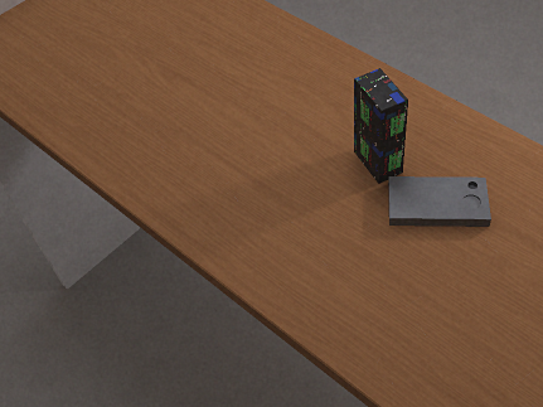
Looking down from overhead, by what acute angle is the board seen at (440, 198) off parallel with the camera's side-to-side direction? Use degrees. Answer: 5°
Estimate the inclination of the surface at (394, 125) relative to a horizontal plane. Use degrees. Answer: 90°
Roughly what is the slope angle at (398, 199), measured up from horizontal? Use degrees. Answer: 0°
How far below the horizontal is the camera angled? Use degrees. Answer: 53°
